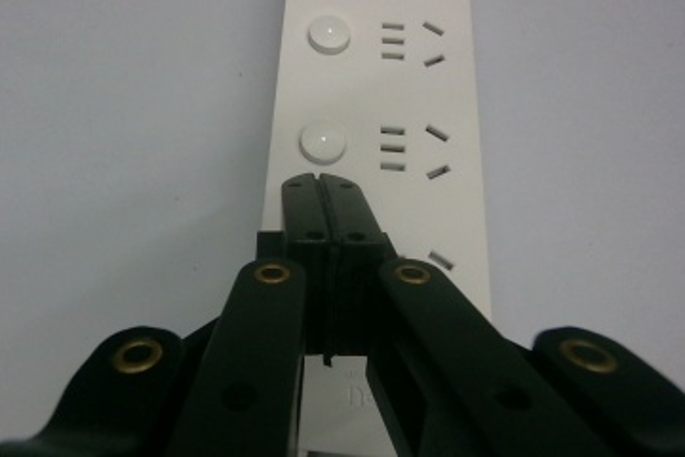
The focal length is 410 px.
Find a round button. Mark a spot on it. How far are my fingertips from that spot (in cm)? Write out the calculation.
Where the fingertips would meet: pixel (324, 236), depth ≈ 11.2 cm
Round button: pixel (328, 27), depth ≈ 14.8 cm
Forward = object depth − fingertip depth = 14.8 − 11.2 = 3.6 cm
Right of the fingertips ≈ 0.5 cm
Down from the fingertips ≈ -7.4 cm
Distance = √(forward² + right² + down²) = √(3.6² + 0.5² + (-7.4)²) = 8.2 cm
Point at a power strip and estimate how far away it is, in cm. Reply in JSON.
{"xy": [375, 111], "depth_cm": 13.8}
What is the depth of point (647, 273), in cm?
15.2
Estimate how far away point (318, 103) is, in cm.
13.9
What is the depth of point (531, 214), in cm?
15.9
